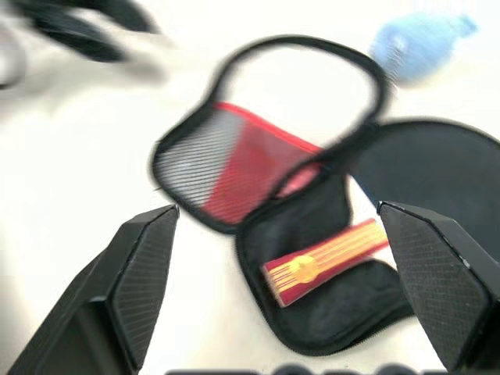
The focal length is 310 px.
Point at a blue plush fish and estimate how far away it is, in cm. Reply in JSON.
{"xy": [416, 43], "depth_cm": 31.5}
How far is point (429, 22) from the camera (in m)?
0.31
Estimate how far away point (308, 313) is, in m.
0.21
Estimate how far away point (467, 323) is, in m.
0.06
